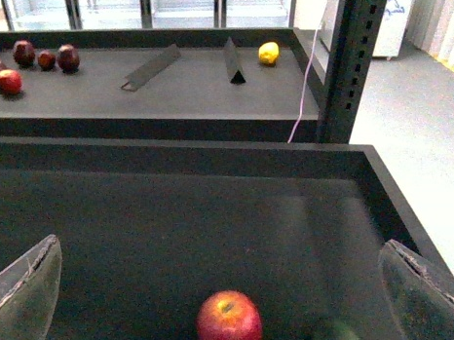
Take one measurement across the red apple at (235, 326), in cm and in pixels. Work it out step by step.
Physical span: about 7.8 cm
Edge pixels: (197, 326), (261, 326)
Span in pixels = 261 - 197 = 64 px
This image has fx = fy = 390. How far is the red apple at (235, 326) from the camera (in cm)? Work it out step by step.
Distance = focal length * physical span / span in pixels = 390 * 7.8 / 64 = 47.5 cm
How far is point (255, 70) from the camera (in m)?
1.273
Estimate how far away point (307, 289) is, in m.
0.564
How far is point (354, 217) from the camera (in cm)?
70.1
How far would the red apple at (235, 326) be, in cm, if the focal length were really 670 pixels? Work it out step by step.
Distance = focal length * physical span / span in pixels = 670 * 7.8 / 64 = 81.7 cm
